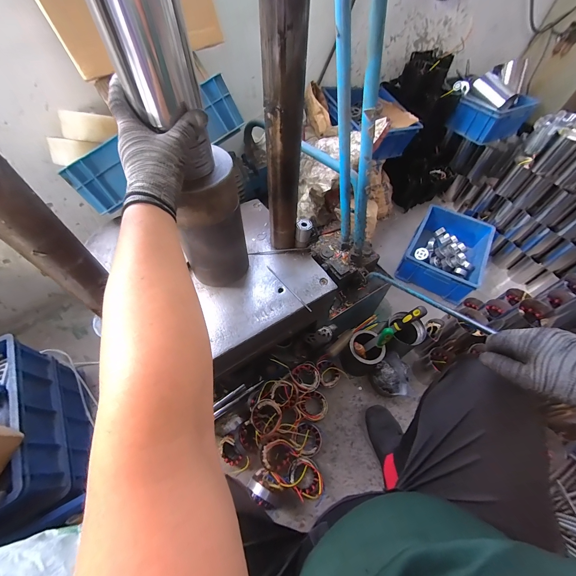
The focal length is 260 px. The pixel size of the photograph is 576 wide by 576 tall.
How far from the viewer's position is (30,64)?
23.98 inches

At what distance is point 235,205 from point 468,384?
52.1 cm

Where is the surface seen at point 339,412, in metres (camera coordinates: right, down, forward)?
(0.174, 0.417, 0.861)

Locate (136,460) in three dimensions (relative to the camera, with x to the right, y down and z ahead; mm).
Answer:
(-91, 104, 154)

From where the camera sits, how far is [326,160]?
26.64 inches

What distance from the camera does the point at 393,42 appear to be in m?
1.170

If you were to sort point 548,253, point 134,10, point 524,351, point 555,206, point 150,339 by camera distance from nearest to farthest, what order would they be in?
point 150,339, point 134,10, point 524,351, point 555,206, point 548,253

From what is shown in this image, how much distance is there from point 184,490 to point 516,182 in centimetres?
148.4

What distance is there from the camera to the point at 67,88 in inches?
26.27

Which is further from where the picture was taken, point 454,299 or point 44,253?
point 454,299

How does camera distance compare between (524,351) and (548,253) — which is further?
(548,253)

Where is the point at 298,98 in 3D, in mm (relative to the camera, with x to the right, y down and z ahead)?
(17, -292, 395)

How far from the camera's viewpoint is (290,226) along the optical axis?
60.8 centimetres

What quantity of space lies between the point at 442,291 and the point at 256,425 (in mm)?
908

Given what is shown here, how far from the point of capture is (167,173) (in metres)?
0.307

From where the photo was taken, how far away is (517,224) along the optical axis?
3.710 feet

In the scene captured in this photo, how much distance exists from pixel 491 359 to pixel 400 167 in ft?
4.032

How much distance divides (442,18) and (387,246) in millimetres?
1067

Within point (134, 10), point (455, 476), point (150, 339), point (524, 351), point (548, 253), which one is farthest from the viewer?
point (548, 253)

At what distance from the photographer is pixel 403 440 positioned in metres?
0.671

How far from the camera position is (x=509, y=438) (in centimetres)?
42.9

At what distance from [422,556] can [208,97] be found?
0.864 metres
